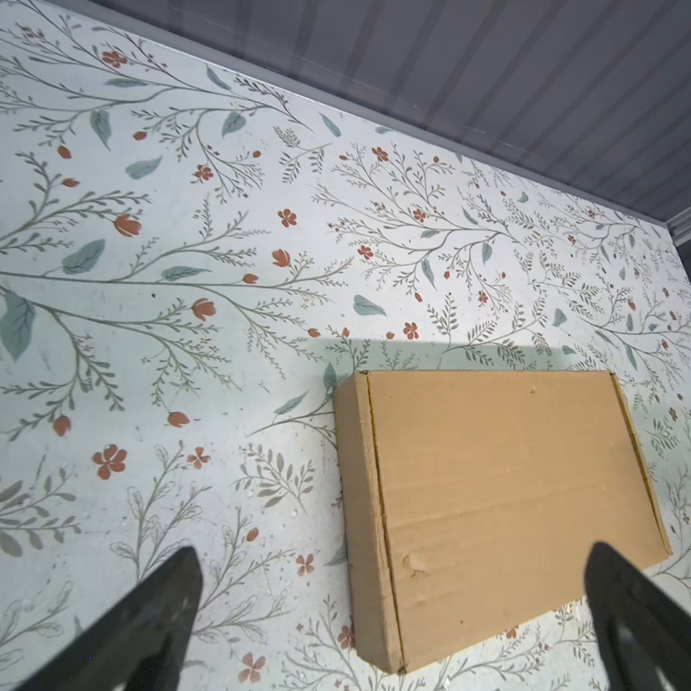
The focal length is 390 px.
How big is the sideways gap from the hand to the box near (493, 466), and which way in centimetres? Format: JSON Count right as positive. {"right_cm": 8}
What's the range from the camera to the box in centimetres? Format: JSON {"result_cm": 28}
